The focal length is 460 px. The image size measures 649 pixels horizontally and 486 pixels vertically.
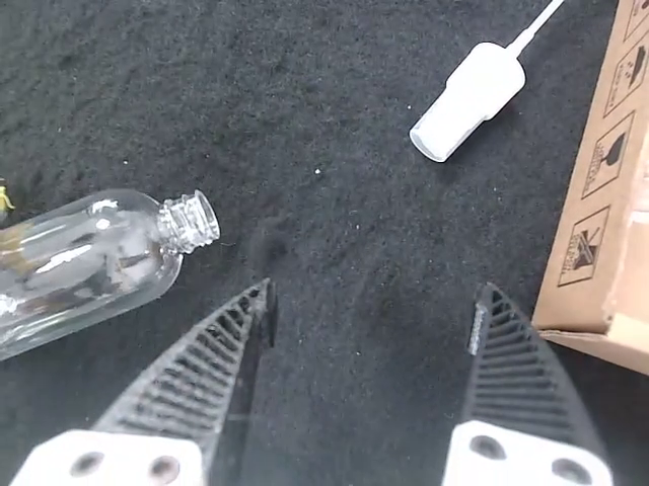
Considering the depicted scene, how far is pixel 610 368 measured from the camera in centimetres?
15.3

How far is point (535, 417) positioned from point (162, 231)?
119 millimetres

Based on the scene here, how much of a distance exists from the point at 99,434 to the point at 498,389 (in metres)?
0.07

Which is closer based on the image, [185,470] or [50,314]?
[185,470]

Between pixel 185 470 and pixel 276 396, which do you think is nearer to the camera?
pixel 185 470

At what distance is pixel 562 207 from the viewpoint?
16.7cm

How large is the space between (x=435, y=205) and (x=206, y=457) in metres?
0.12

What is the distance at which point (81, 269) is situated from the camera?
0.487 ft

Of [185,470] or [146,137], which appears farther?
[146,137]

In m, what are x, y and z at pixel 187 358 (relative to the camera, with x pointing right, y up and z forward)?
(-0.028, -0.026, 0.099)

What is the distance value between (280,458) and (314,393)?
0.03 metres

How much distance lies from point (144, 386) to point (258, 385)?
0.263 ft

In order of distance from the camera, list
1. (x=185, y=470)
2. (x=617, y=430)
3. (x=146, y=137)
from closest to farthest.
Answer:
(x=185, y=470)
(x=617, y=430)
(x=146, y=137)

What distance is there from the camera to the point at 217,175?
0.609 feet

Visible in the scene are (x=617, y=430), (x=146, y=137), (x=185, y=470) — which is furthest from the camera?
(x=146, y=137)

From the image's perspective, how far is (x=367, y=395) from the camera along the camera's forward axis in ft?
0.53

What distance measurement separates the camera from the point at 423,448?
6.07 inches

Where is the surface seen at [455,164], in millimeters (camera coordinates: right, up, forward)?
(52, 28, 175)

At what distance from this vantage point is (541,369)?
94 millimetres

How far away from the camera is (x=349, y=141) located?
18.2 centimetres

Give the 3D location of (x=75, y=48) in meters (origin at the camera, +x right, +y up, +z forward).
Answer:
(-0.108, 0.085, 0.205)

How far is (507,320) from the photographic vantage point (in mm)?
110

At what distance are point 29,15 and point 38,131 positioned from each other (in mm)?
59
